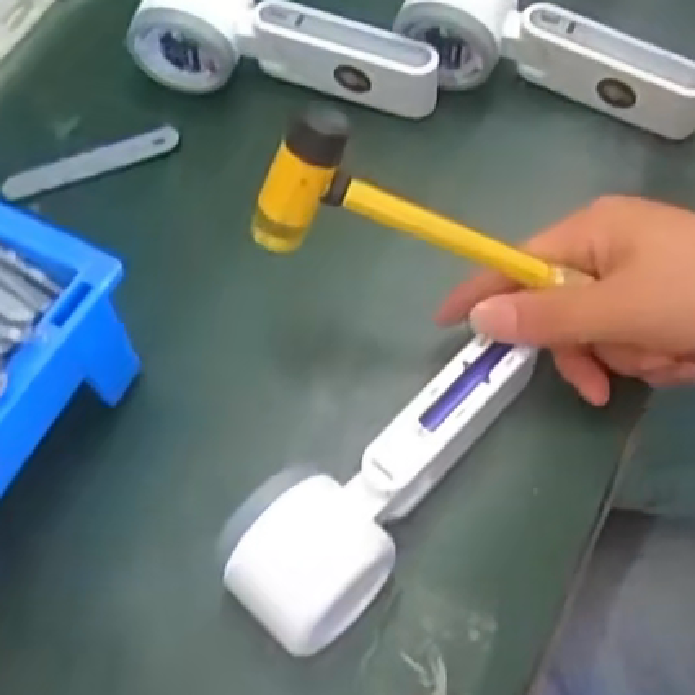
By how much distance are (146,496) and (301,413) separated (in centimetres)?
7.8

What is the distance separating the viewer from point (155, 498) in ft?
1.562

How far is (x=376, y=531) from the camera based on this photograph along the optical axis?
42.4 centimetres

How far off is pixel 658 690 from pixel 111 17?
47.4 cm

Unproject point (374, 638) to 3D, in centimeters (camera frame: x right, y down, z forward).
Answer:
(1.2, 12.1, 44.8)

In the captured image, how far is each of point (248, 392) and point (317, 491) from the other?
0.089m

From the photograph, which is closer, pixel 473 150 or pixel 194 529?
pixel 194 529

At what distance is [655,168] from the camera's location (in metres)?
0.530

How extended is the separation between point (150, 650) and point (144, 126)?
0.280m

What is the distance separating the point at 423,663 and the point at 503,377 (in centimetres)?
12.2

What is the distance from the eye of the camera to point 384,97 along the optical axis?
1.813 feet

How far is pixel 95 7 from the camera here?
2.006ft

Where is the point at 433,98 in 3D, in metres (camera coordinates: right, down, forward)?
(0.046, -0.135, 0.550)

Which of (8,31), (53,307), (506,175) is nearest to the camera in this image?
(53,307)

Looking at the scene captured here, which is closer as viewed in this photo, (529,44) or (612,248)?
(612,248)

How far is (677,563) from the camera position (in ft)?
1.768

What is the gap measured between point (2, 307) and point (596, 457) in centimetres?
26.1

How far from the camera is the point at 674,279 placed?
0.426 m

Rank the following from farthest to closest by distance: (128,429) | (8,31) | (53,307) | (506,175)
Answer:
(8,31) > (506,175) > (128,429) > (53,307)

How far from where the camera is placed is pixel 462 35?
0.527 metres

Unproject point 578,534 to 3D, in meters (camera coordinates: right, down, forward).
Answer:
(0.101, 0.081, 0.457)

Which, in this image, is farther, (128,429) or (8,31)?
(8,31)

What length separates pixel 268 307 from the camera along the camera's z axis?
0.512 metres
